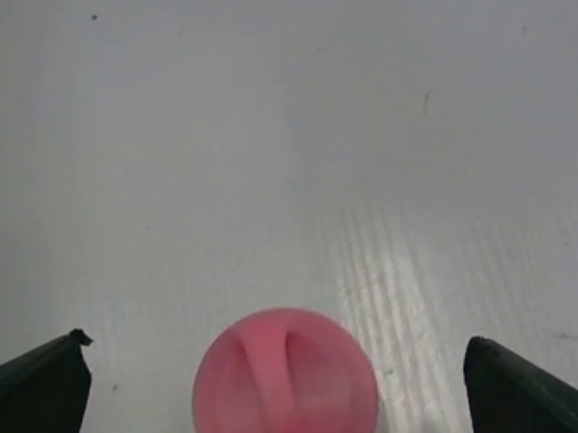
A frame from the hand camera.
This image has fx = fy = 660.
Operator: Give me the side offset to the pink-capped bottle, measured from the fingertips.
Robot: Right: 0.3 cm
